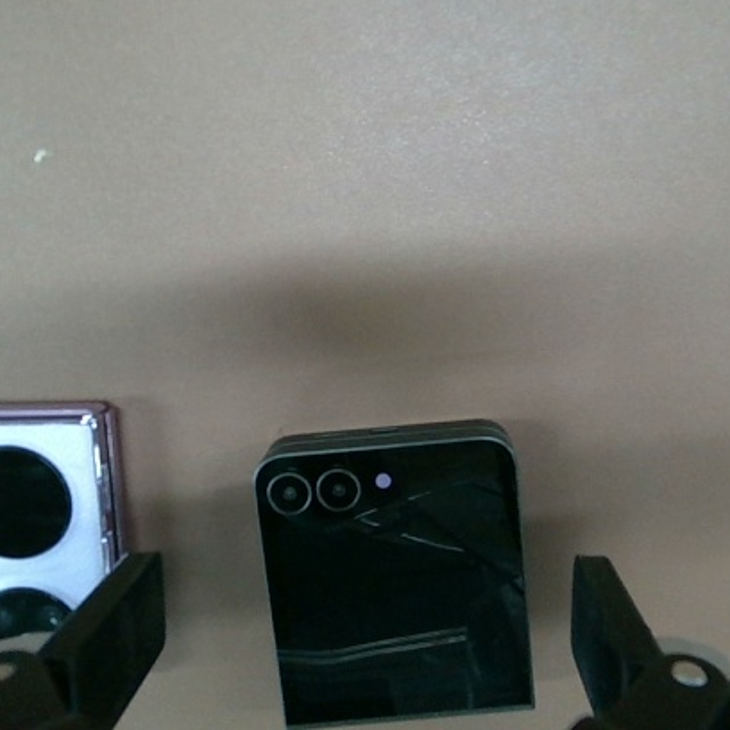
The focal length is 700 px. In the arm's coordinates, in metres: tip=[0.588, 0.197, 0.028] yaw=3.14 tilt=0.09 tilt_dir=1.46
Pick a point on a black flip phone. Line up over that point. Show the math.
Black flip phone: pixel (392, 575)
Spot straight below the gripper: (376, 523)
Gap right in the picture ≈ 0.004 m
Gap up in the picture ≈ -0.016 m
Picture right, in the arm's axes = (cos(yaw), sin(yaw)) = (cos(3.14), sin(3.14)) = (-1.000, 0.002)
Picture up, in the arm's axes = (-sin(yaw), cos(yaw)) = (-0.002, -1.000)
Move = gap right * picture right + gap up * picture up = 0.004 * (-1.000, 0.002) + (-0.016) * (-0.002, -1.000) = (-0.004, 0.016) m
Target = tip + move = (0.588, 0.197) + (-0.004, 0.016) = (0.584, 0.213) m
Distance to move = sqrt((-0.004)^2 + 0.016^2) = 0.016 m
Lined up before the move (within 0.02 m)? 0.016 < 0.02, so yes
